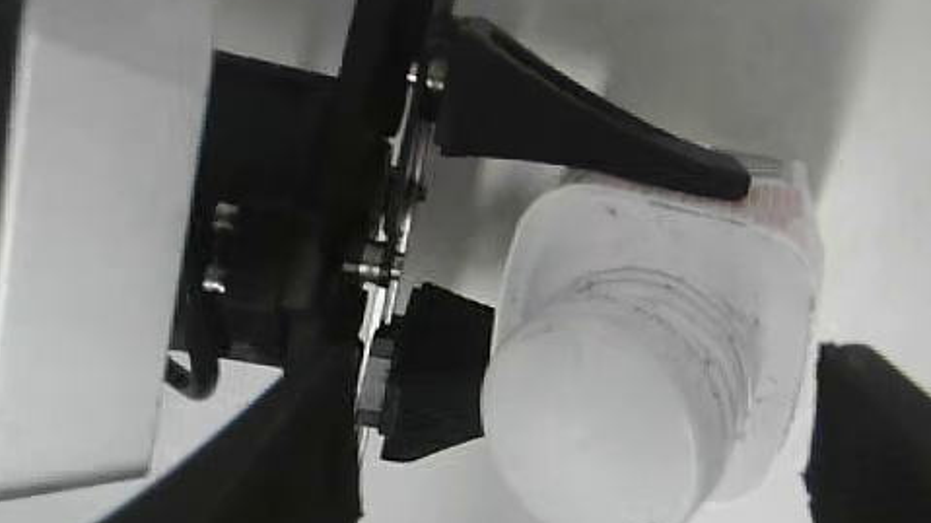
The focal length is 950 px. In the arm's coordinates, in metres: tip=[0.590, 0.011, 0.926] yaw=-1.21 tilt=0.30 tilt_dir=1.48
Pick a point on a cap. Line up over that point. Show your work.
Cap: pixel (603, 418)
Spot straight below the gripper: (628, 336)
Error right in the image: about -0.003 m
Error up in the image: about -0.012 m
Image right, in the arm's axes = (cos(yaw), sin(yaw)) = (cos(-1.21), sin(-1.21)) = (0.353, -0.936)
Image up, in the arm's axes = (-sin(yaw), cos(yaw)) = (0.936, 0.353)
Move = error right * image right + error up * image up = -0.003 * (0.353, -0.936) + (-0.012) * (0.936, 0.353) = (-0.012, -0.001) m
New position = tip + move = (0.590, 0.011) + (-0.012, -0.001) = (0.578, 0.010) m
Distance to move = sqrt((-0.012)^2 + (-0.001)^2) = 0.012 m
Lined up before moving (within 0.02 m)? 0.012 < 0.02, so yes
